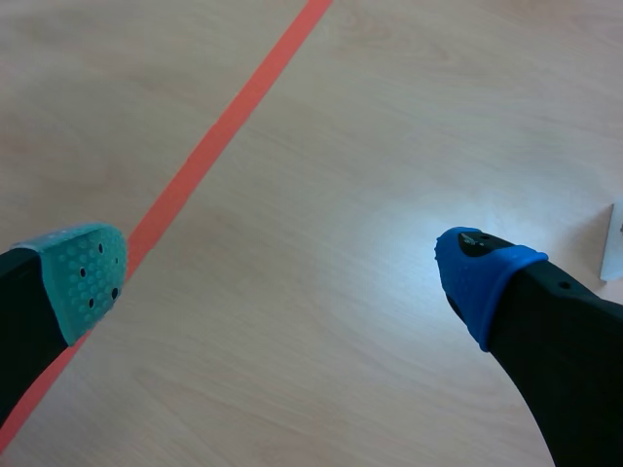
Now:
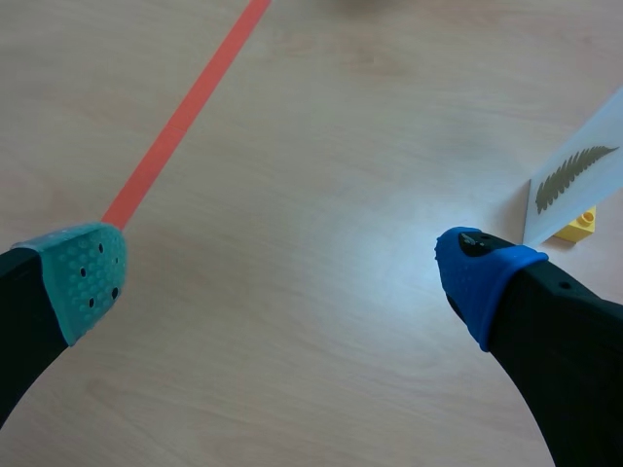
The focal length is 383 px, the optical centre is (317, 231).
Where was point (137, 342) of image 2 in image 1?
[187, 333]
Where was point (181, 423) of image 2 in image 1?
[228, 423]
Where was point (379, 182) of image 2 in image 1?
[449, 190]
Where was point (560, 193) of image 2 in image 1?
out of view
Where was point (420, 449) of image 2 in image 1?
out of view
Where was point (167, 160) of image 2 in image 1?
[228, 144]
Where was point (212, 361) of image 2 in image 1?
[264, 362]
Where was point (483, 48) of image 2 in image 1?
[568, 56]
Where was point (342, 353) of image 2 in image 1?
[400, 369]
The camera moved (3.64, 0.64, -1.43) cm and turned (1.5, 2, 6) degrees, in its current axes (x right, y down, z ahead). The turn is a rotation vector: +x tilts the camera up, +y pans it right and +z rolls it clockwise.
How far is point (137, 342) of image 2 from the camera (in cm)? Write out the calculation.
In image 1: (187, 333)
Lens distortion: small
With the camera's turn undone = (187, 333) rotated by (-1.5, -2, -6) degrees = (183, 359)
Shift in x = 183 - 137 = 46 px
Pixels from centre = 183 - 317 = -134 px
Depth = (focal length · move right - pixels from centre · move ahead) / shift = (383 · 3.64 - (-134) · (-1.43)) / 46 = (1394.12 - 191.62) / 46 = 1202.5 / 46 = 26.1 cm
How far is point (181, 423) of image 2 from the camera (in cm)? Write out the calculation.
In image 1: (228, 423)
Lens distortion: small
With the camera's turn undone = (228, 423) rotated by (-1.5, -2, -6) degrees = (234, 446)
Shift in x = 234 - 181 = 53 px
Pixels from centre = 234 - 317 = -83 px
Depth = (focal length · move right - pixels from centre · move ahead) / shift = (383 · 3.64 - (-83) · (-1.43)) / 53 = (1394.12 - 118.69) / 53 = 1275.43 / 53 = 24.1 cm
